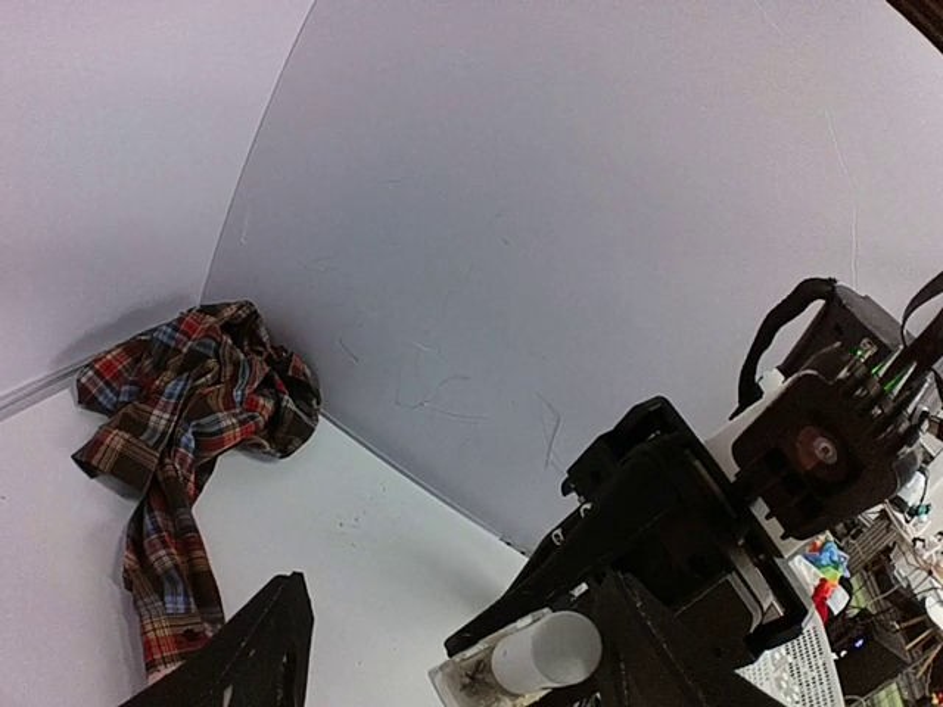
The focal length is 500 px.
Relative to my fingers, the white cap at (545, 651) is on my right.
